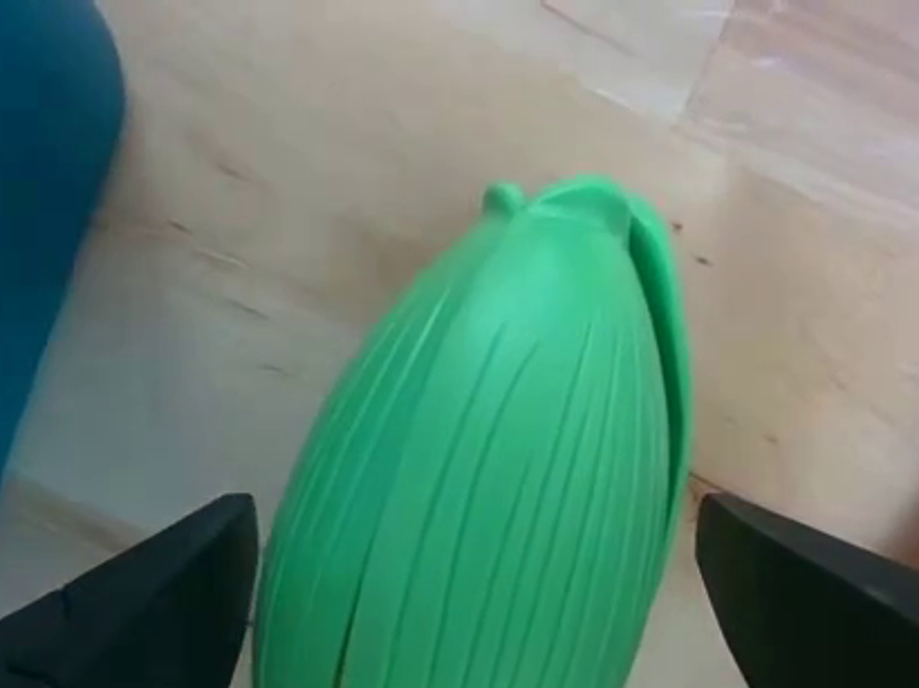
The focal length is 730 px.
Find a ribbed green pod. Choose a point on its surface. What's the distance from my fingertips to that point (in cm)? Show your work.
Where the fingertips would meet: at (499, 526), depth ≈ 10.9 cm
Ribbed green pod: at (469, 547), depth ≈ 8.2 cm
Ahead = object depth − fingertip depth = 8.2 − 10.9 = -2.7 cm
Right of the fingertips ≈ -0.6 cm
Down from the fingertips ≈ -0.2 cm
Distance = √(ahead² + right² + down²) = √((-2.7)² + (-0.6)² + (-0.2)²) = 2.8 cm
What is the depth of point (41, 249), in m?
0.105
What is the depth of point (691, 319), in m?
0.123
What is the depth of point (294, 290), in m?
0.120
